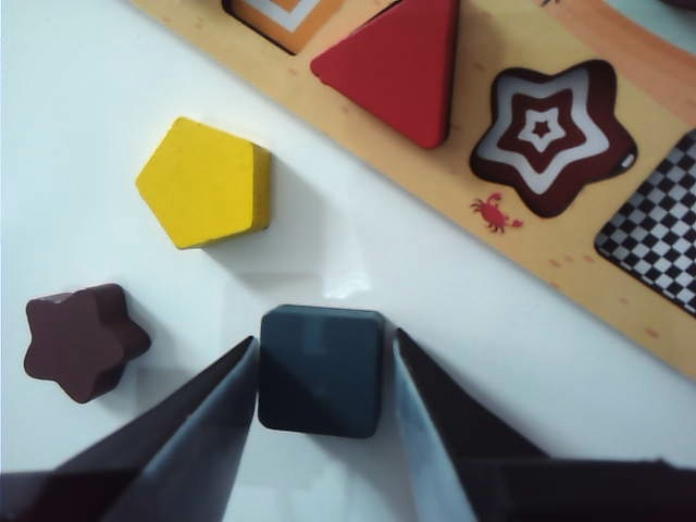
- the yellow pentagon width estimate: 3.5 cm
- distance the puzzle board at (564, 261) to the yellow pentagon at (207, 183): 9.2 cm
- measured depth of the cube: 11.6 cm
